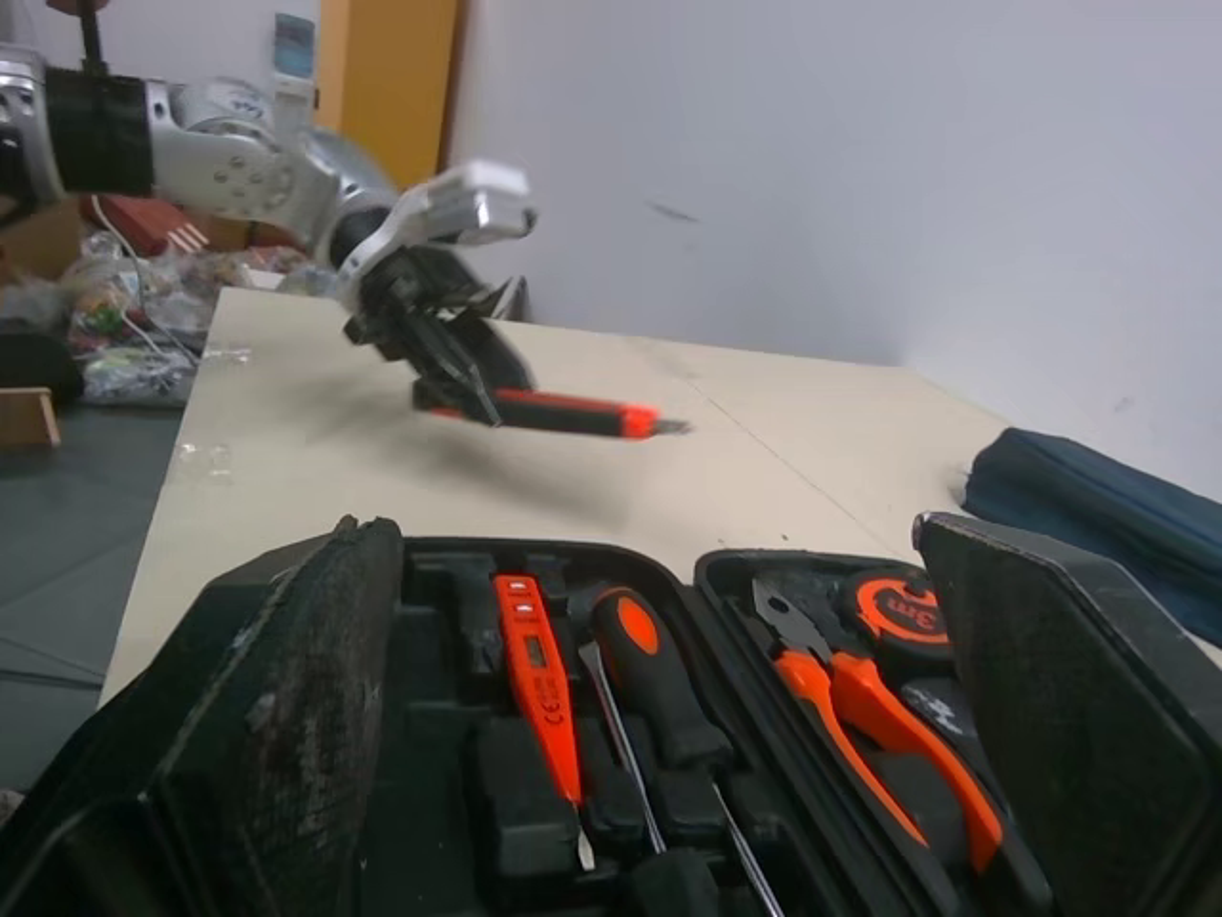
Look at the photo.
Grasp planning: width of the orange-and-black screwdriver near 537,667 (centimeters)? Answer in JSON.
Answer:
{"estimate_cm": 1.7}
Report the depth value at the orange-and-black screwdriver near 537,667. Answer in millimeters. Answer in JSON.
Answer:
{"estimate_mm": 253}
